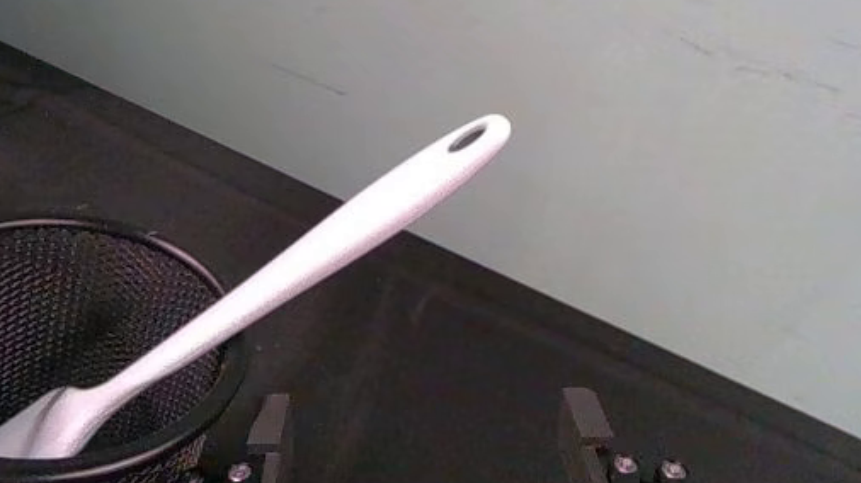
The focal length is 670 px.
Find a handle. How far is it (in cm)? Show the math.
Pixel: (375, 215)
Edge pixels: (107, 402), (508, 121)
Size in the image = sqrt((508 - 107)^2 + (402 - 121)^2) = 490 px
Real size: about 13.0 cm
Depth = focal length * real size / size in the image = 670 * 13.0 / 490 = 17.8 cm
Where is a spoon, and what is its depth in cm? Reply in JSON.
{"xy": [58, 424], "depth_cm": 17.7}
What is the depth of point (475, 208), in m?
0.77
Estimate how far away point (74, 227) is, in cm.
19.7
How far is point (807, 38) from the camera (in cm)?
60.3
